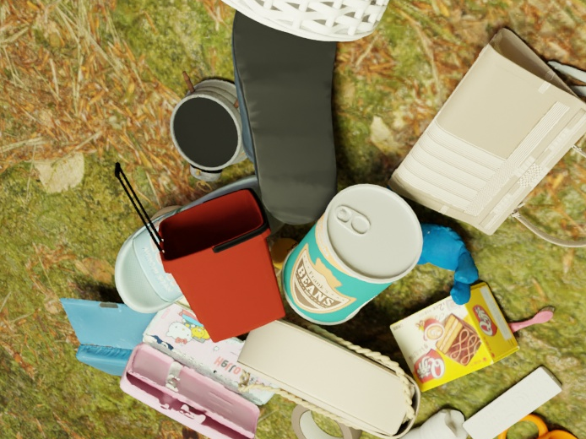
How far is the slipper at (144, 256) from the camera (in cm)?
93.4
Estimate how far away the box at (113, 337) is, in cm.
113.3
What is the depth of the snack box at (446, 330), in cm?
84.6
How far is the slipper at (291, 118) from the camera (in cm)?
81.5
